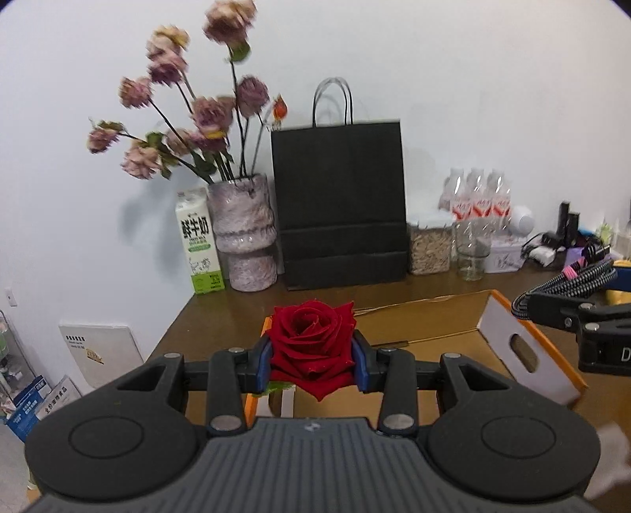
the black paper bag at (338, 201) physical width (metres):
0.253
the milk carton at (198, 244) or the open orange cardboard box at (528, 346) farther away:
milk carton
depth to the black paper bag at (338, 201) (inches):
22.4
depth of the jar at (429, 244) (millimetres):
596
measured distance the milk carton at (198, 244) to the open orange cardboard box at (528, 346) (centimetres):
63.8
